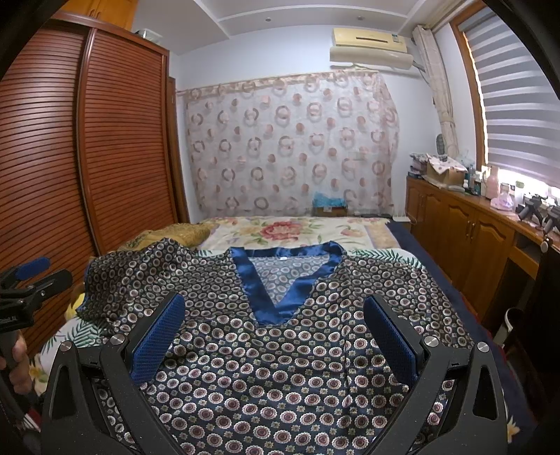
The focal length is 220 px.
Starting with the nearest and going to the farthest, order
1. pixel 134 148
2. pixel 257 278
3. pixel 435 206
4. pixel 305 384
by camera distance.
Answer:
pixel 305 384 → pixel 257 278 → pixel 134 148 → pixel 435 206

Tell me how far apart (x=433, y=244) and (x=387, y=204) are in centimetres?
72.9

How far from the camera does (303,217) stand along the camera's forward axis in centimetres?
159.6

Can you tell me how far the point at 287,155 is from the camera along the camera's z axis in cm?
209.5

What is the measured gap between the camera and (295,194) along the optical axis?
7.268 feet

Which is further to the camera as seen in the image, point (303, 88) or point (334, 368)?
point (303, 88)

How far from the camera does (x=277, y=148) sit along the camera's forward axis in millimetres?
2080

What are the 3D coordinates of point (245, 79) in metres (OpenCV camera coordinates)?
(-0.304, -1.604, 1.851)

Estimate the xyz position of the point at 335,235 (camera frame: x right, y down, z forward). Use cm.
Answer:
(36.5, 2.2, 124.8)

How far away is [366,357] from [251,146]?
7.209ft

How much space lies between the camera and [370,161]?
194.9 cm

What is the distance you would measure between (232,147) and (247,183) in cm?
42.4

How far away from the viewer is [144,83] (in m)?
0.918

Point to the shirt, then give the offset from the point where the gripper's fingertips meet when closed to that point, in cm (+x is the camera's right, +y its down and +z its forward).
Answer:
(280, 350), offset (0.6, 10.8, 10.5)

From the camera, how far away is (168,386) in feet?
0.592

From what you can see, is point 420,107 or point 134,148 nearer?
point 134,148

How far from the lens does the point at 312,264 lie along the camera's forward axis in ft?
1.391

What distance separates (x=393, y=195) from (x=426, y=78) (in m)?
1.473
